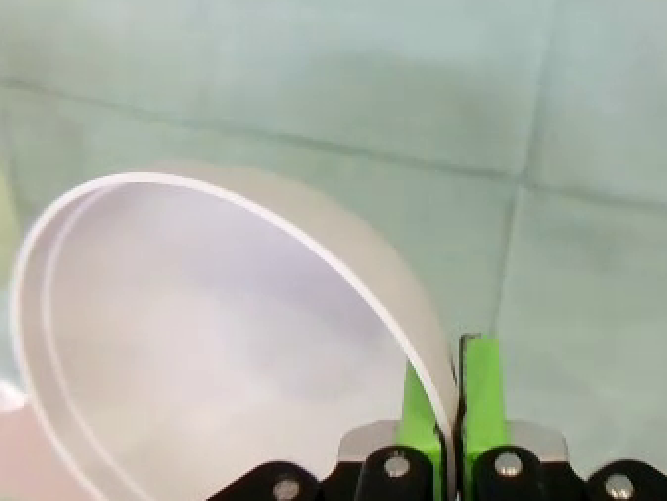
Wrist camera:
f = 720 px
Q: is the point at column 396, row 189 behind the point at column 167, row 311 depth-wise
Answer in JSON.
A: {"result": true}
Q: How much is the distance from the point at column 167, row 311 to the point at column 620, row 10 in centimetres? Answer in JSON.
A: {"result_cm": 14.3}
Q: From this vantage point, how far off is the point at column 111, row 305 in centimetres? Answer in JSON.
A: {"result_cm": 17.8}
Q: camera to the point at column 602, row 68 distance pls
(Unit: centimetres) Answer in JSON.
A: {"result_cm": 18.3}
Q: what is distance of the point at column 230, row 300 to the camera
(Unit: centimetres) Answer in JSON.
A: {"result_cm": 17.7}
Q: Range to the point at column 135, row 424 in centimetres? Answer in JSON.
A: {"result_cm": 18.8}
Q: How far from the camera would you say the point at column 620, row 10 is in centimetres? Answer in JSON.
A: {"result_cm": 17.5}
